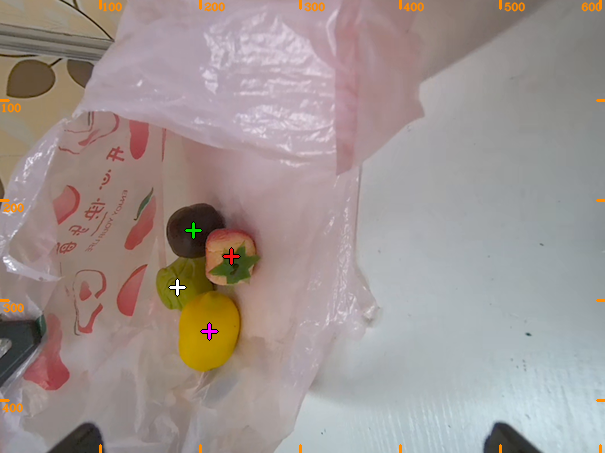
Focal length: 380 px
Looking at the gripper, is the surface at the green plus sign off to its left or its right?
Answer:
left
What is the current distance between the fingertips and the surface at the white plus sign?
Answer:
around 375 mm
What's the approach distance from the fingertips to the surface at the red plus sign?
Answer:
around 239 mm
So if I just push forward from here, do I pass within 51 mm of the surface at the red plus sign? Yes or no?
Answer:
no
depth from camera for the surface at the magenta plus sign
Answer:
around 393 mm
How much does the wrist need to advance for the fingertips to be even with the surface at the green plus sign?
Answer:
around 300 mm
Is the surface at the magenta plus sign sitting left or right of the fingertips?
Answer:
left
